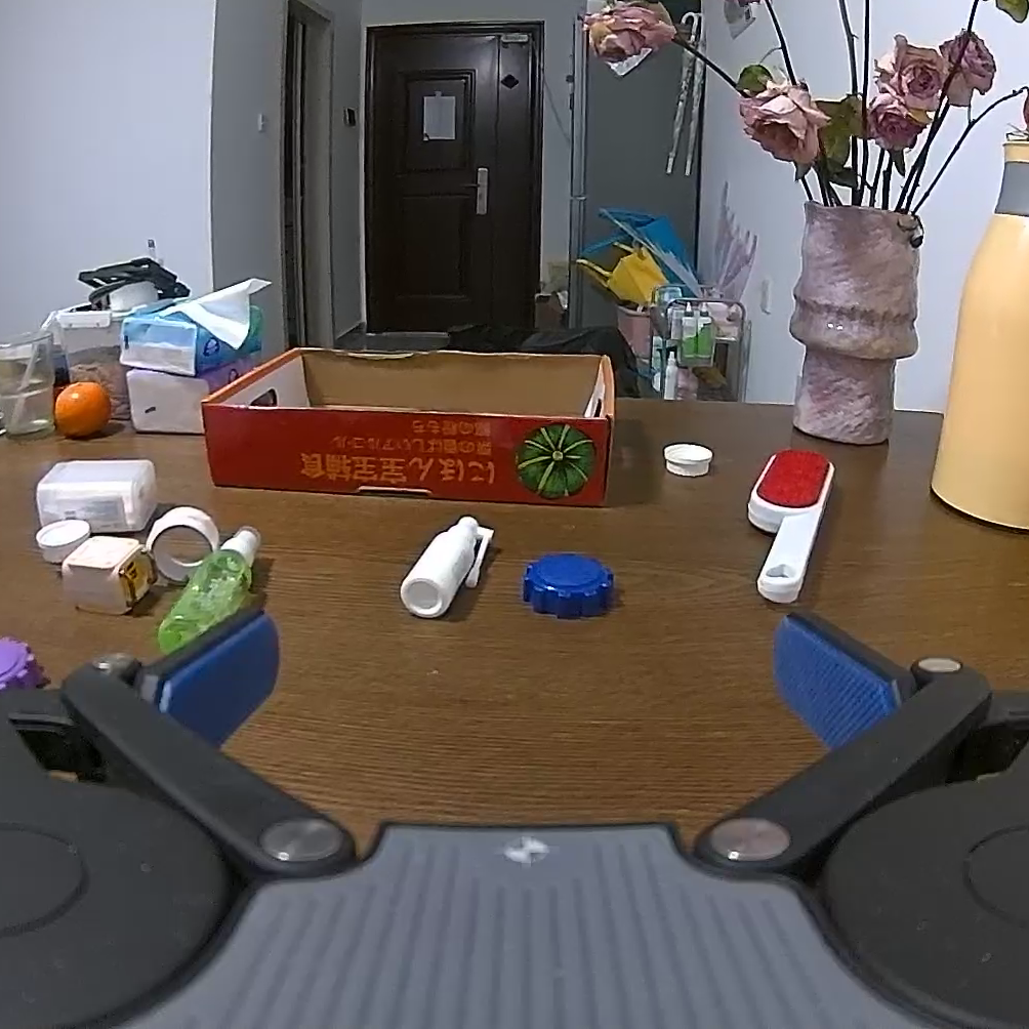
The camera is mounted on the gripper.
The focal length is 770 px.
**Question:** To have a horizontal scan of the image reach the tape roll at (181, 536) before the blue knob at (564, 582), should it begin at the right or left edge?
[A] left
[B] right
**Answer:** A

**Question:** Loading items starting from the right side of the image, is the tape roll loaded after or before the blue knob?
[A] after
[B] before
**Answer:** A

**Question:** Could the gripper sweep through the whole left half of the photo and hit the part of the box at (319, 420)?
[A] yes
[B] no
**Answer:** A

